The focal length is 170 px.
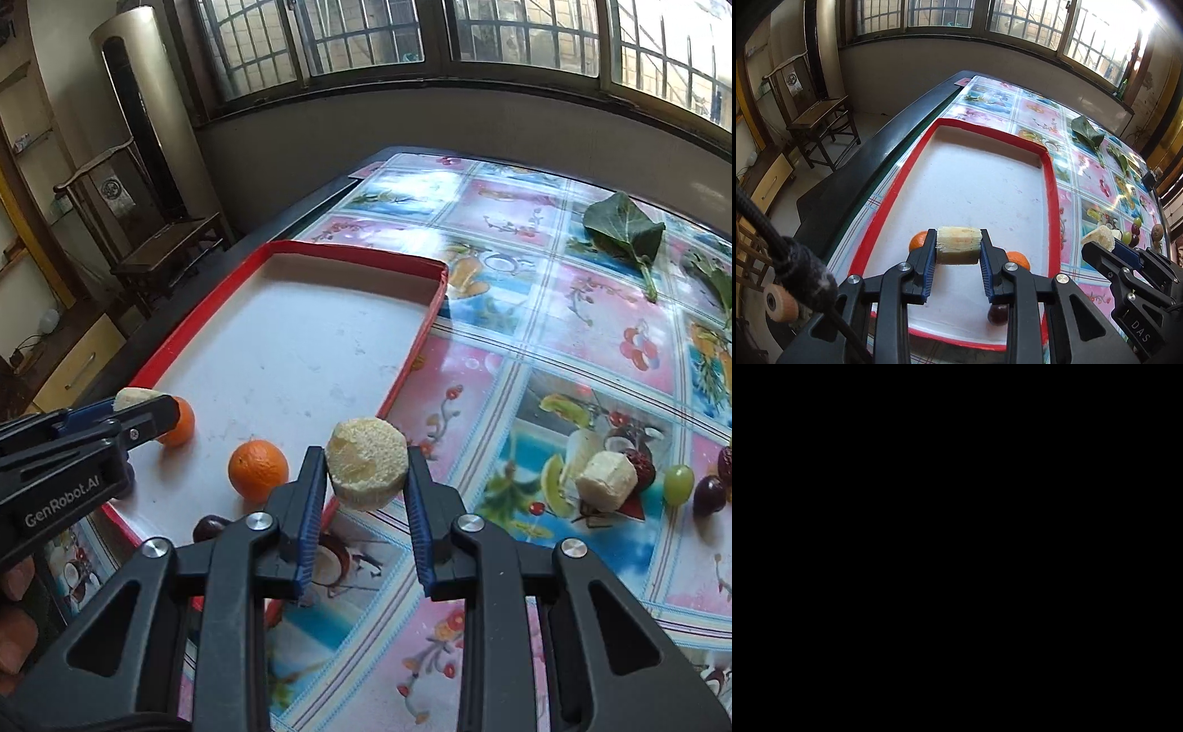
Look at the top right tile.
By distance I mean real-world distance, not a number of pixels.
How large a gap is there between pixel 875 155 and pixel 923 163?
0.081m

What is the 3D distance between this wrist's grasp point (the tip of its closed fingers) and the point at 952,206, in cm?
8.5

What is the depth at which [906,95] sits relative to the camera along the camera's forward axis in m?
1.340

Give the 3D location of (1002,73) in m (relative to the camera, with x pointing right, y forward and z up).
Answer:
(0.321, 0.993, 0.820)

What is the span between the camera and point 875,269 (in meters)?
0.156

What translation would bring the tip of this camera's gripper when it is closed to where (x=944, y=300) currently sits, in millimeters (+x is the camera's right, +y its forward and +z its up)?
(-12, 17, -77)

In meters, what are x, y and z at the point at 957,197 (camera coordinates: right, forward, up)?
(0.000, 0.222, -0.010)

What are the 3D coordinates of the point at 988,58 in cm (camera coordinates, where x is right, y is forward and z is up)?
(21.7, 93.9, 90.7)

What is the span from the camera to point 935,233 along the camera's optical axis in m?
0.110

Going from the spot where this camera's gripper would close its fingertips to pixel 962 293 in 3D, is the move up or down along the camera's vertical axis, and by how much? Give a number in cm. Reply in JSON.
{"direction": "down", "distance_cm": 7.1}

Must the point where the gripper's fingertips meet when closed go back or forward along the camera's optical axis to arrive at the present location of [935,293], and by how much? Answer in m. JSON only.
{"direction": "forward", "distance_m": 0.021}

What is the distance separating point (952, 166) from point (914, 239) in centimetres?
13.2

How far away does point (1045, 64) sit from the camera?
2.728 feet

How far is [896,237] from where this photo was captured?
0.181 metres

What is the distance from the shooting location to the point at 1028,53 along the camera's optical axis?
2.679ft

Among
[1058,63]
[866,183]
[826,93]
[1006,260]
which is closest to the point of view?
[1006,260]

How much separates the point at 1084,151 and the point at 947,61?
1.162 m

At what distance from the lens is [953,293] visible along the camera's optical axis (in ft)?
0.503

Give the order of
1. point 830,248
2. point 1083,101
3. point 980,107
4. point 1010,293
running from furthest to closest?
1. point 1083,101
2. point 980,107
3. point 830,248
4. point 1010,293

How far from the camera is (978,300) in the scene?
15.0 cm

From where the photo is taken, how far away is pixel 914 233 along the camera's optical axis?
0.187 m

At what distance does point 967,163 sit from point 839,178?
20.1 centimetres

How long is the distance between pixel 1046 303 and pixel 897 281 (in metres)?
0.073

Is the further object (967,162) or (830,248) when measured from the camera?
(967,162)

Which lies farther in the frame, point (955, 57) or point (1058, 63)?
point (955, 57)

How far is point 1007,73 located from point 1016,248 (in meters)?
1.225

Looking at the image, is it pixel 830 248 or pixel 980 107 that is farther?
pixel 980 107
